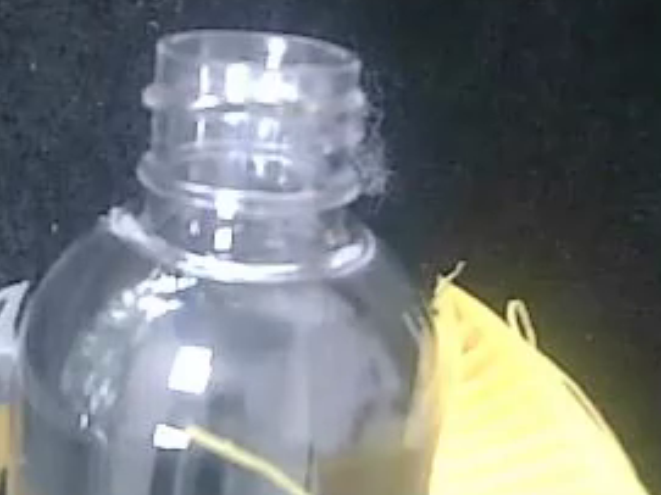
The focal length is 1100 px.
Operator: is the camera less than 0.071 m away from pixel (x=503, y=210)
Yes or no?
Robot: no
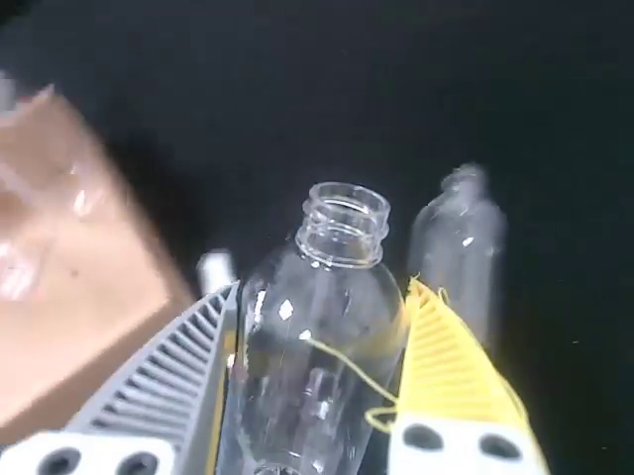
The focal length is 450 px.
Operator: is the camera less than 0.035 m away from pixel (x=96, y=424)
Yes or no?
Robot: no
